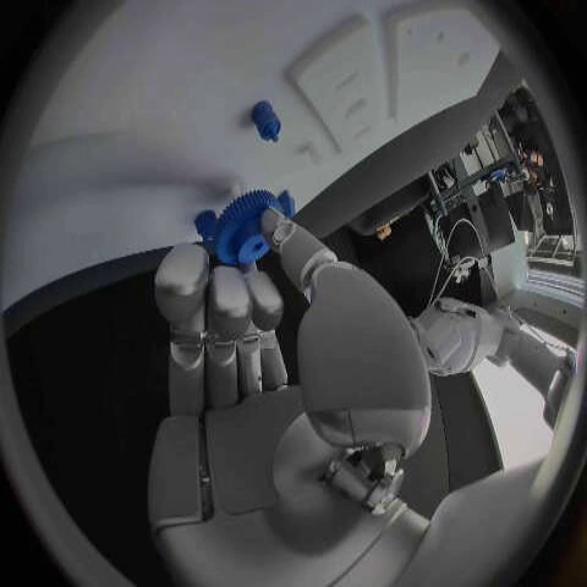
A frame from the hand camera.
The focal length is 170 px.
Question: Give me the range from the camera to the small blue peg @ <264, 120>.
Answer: around 7.3 cm

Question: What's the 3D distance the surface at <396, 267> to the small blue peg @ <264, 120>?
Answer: around 291.5 cm

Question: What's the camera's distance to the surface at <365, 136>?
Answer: around 13.1 cm

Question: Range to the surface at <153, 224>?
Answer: around 10.5 cm

